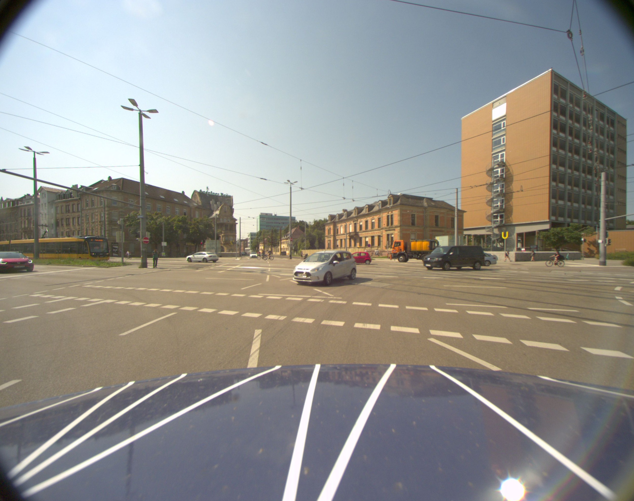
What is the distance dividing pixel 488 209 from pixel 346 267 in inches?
2422

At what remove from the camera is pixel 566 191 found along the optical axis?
159 ft

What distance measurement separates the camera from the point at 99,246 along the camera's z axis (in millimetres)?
29660

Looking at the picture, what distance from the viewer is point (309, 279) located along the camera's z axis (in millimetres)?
9525

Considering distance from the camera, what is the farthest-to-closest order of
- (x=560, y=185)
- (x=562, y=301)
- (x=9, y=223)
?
(x=9, y=223) > (x=560, y=185) > (x=562, y=301)

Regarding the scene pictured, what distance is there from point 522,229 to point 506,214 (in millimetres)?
4496

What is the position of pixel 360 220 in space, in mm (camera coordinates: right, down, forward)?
(11298, -8747, 60077)

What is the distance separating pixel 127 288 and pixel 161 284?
51.1 inches

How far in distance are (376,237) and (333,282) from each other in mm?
45579

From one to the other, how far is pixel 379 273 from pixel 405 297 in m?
7.85

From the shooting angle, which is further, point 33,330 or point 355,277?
point 355,277

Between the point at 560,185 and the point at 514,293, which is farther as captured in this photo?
the point at 560,185

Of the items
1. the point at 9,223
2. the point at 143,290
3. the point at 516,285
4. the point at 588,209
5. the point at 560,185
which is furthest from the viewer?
the point at 9,223

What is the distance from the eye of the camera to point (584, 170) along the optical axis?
173ft

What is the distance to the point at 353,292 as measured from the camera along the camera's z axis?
29.2ft

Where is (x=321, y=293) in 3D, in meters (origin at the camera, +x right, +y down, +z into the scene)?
(0.11, 1.52, 8.38)

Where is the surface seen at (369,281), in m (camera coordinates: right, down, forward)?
(2.74, 1.54, 11.90)

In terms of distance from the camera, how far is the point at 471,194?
59465 millimetres

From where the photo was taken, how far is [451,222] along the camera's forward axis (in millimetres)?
51490

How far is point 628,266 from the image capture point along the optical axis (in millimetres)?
25261

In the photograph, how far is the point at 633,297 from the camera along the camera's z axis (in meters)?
7.88

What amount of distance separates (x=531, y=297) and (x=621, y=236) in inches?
2260

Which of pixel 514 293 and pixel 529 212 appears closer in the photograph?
pixel 514 293
